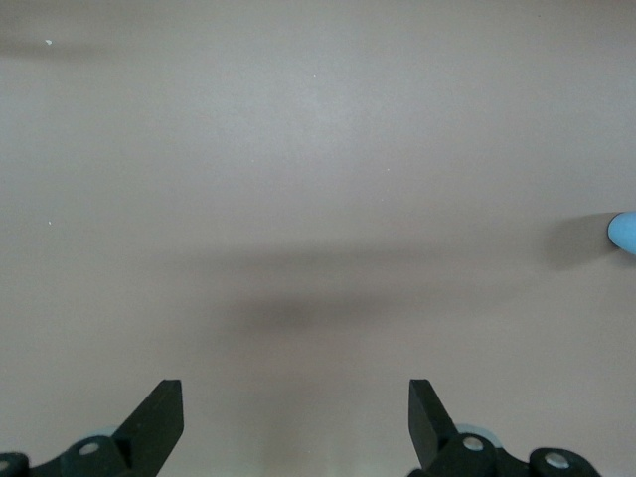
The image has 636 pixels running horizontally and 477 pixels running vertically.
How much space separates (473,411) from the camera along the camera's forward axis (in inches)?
25.43

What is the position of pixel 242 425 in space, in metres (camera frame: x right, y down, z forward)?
(-0.130, 0.304, 0.637)

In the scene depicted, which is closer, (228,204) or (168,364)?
(228,204)

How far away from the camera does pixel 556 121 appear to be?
556 mm

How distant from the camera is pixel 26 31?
50.8cm

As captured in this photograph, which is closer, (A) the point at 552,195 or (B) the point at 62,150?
(B) the point at 62,150

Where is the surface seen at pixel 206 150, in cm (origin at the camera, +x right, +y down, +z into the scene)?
(-16.3, -13.1, 54.6)

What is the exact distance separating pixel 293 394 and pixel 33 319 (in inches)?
16.56

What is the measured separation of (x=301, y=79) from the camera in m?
0.532

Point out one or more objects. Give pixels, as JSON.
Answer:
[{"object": "cup", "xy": [623, 232]}]

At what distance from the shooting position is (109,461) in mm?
99

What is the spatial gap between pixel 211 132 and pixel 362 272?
0.301m

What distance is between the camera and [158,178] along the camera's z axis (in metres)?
0.552

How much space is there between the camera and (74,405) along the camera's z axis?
618 mm

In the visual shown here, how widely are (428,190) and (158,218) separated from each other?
1.312 ft

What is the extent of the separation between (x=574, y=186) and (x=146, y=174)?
0.634 meters

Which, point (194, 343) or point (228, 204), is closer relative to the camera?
point (228, 204)

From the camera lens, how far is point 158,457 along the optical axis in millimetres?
126
